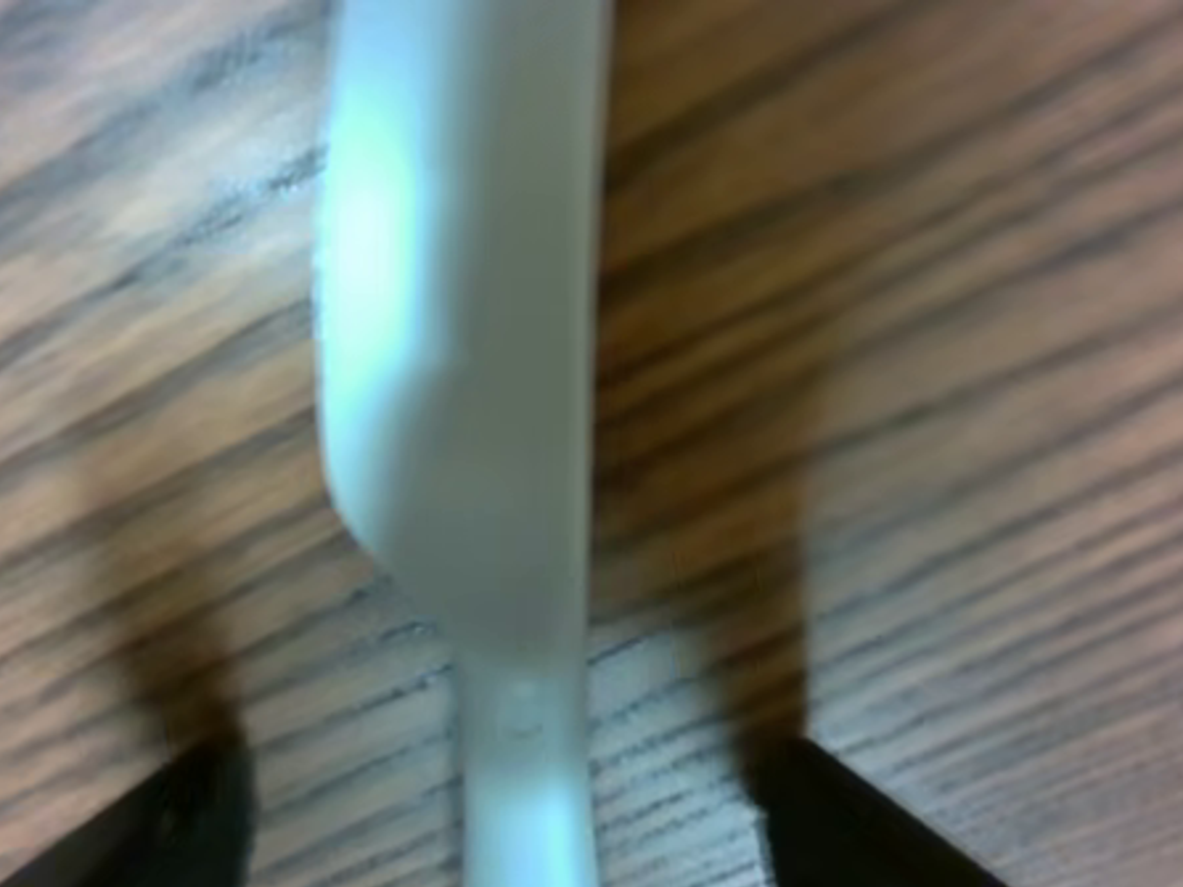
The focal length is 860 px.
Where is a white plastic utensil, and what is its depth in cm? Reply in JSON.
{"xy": [461, 181], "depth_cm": 6.4}
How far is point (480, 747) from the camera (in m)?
0.089
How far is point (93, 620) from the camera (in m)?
0.086
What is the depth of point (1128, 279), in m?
0.072
